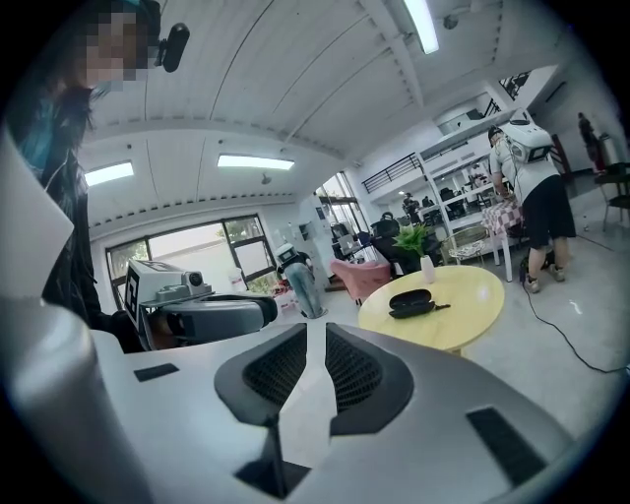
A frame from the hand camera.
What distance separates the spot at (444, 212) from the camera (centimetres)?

Approximately 171.4 centimetres

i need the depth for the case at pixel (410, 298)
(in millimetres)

Approximately 520 millimetres

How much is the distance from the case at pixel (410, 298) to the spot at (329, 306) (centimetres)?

Approximately 241.6 centimetres

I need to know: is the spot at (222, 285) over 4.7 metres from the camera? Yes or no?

No

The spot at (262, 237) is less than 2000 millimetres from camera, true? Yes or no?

No

